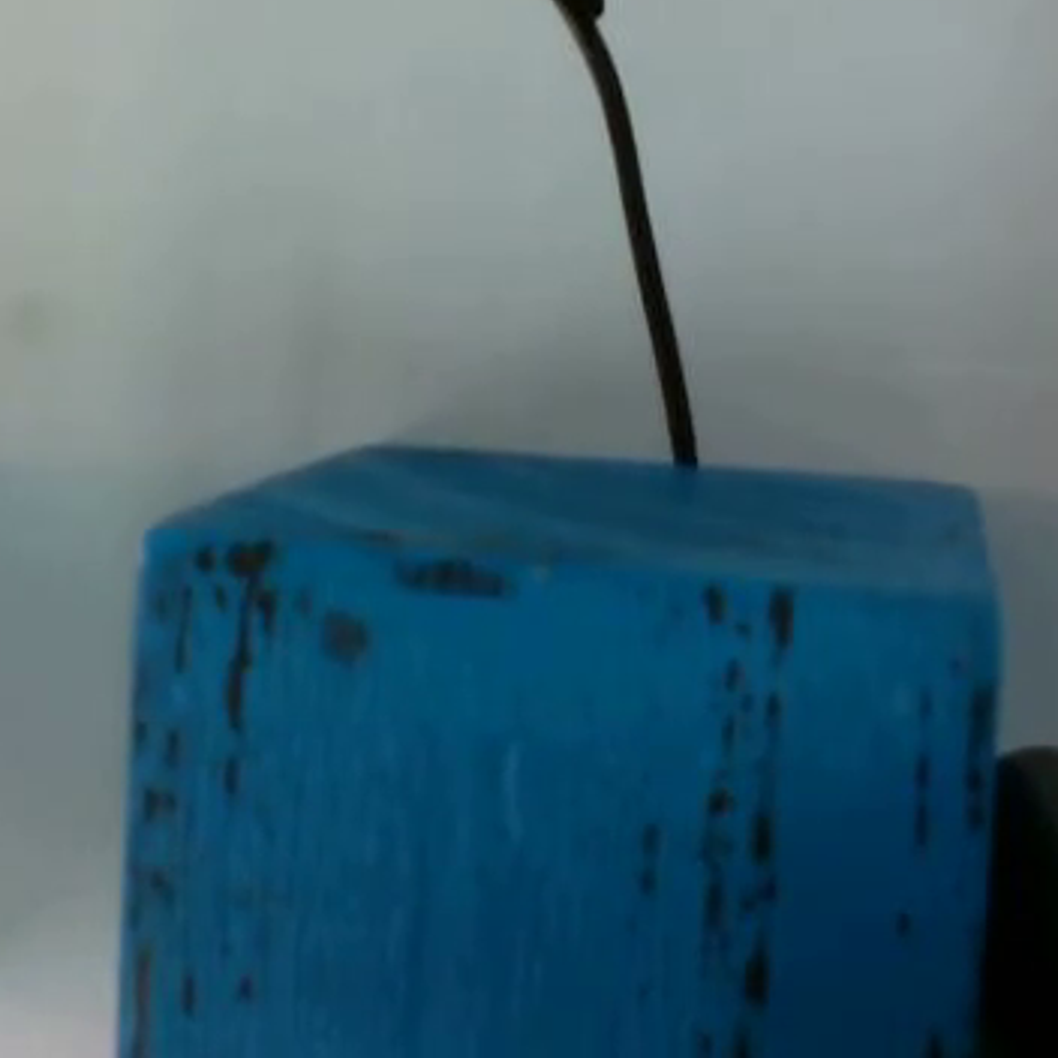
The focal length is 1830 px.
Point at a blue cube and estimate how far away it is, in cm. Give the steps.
Location: (539, 755)
Edges: (133, 752), (993, 752)
Apparent size = 993 - 133 = 860 px
Actual size ~ 4.6 cm
Distance = focal length * actual size / apparent size = 1830 * 4.6 / 860 = 9.8 cm
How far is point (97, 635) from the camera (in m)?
0.165
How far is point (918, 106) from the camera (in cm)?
14.6
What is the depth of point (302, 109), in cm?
15.9
